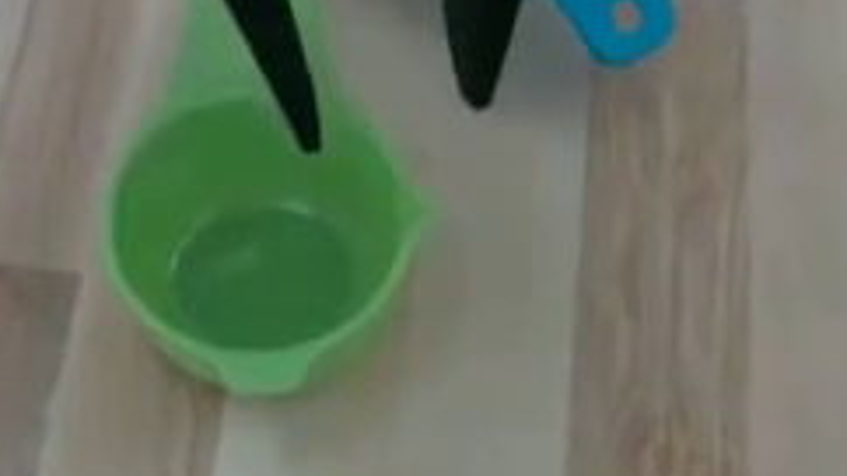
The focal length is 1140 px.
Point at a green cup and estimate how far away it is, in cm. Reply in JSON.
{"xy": [267, 232], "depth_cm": 30.4}
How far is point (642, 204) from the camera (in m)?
0.313
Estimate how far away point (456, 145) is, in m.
0.318
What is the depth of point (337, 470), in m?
0.284
